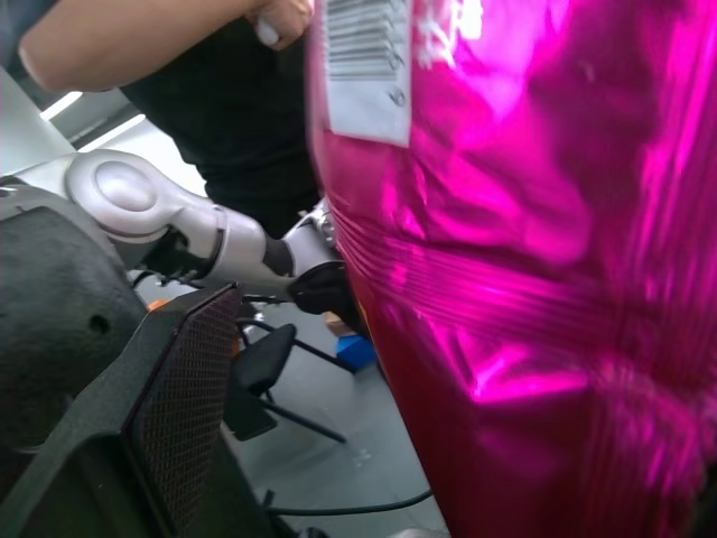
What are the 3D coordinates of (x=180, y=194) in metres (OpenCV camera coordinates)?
(-0.119, -0.049, 0.304)

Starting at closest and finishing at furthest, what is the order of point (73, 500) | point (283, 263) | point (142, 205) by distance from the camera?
point (73, 500) → point (142, 205) → point (283, 263)

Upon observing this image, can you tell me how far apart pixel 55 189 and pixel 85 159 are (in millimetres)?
28

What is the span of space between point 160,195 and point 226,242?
0.196 ft

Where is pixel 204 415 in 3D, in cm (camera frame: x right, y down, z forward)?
(-2.7, 2.7, 8.0)

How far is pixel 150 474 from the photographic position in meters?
0.061

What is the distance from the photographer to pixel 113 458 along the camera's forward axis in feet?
0.187

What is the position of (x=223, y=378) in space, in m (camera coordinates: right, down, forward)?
(-0.027, 0.023, 0.090)

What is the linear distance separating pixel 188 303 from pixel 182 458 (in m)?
0.028

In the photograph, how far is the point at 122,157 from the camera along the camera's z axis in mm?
277

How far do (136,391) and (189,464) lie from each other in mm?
19

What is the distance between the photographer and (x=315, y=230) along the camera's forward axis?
40.3 cm

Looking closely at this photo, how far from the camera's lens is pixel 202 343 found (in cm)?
8.1

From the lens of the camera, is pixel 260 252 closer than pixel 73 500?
No

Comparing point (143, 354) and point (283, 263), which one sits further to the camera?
point (283, 263)

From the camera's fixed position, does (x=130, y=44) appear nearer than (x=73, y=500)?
No

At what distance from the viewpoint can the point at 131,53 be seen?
429mm

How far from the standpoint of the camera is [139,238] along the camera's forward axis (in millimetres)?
274

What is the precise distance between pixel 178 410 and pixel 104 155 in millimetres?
251

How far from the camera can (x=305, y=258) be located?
0.399 metres

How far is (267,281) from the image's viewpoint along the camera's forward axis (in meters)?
0.376

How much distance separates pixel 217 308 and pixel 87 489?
0.040m

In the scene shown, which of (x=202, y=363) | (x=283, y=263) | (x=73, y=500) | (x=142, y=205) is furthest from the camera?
(x=283, y=263)
